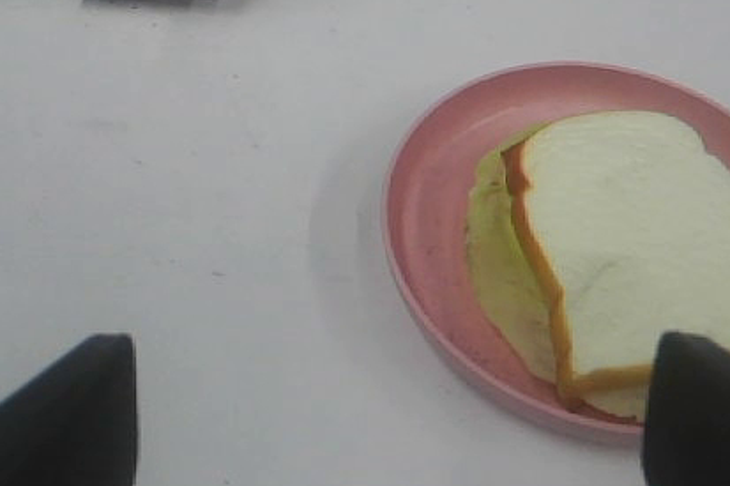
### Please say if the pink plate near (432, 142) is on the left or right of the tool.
Right

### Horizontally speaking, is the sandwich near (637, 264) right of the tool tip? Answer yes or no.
Yes

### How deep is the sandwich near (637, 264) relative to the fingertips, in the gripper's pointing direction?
Approximately 22.6 centimetres

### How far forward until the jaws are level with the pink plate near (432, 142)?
Approximately 32.5 centimetres

